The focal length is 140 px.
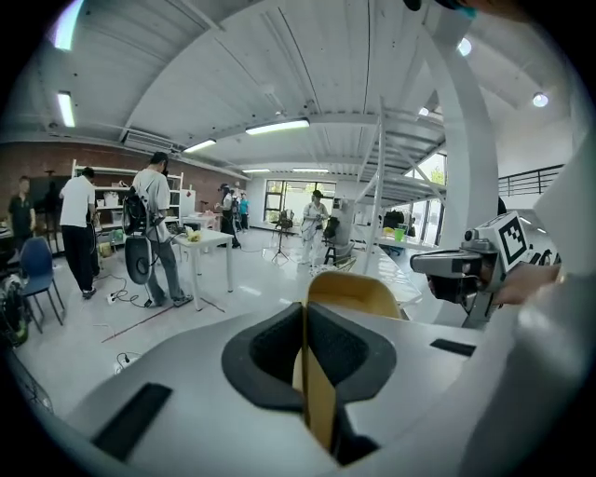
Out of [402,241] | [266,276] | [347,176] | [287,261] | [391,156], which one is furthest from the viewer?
[347,176]

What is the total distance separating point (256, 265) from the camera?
9.073 feet

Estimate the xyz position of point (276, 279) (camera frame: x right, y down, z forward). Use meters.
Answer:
(-0.398, 0.742, 2.311)

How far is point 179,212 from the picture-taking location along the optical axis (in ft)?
11.404

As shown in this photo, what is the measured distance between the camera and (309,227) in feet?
9.516

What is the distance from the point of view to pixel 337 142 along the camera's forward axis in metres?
3.099

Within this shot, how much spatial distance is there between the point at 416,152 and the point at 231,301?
267.3cm

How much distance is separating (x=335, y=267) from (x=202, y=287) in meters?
1.874

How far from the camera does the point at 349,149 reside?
133.73 inches

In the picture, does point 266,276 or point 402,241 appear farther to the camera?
point 266,276

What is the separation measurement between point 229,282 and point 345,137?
3.730 m

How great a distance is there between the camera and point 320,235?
2.947 metres

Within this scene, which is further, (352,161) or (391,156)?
(352,161)

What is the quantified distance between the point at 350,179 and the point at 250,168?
406.5 centimetres

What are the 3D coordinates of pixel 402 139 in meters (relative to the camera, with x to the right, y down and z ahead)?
(0.905, -0.846, 0.926)

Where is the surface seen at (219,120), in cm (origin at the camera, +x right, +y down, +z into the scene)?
(-169.4, -242.9, 223.7)

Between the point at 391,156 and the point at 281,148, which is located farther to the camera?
the point at 281,148

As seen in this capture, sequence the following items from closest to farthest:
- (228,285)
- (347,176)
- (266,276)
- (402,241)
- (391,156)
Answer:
(402,241) → (391,156) → (228,285) → (266,276) → (347,176)

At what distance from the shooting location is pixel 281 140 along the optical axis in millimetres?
3260

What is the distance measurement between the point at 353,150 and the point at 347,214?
261.9 cm

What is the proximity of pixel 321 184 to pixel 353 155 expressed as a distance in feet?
6.319

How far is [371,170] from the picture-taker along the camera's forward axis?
1.900 meters

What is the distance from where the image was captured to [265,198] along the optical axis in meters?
5.840
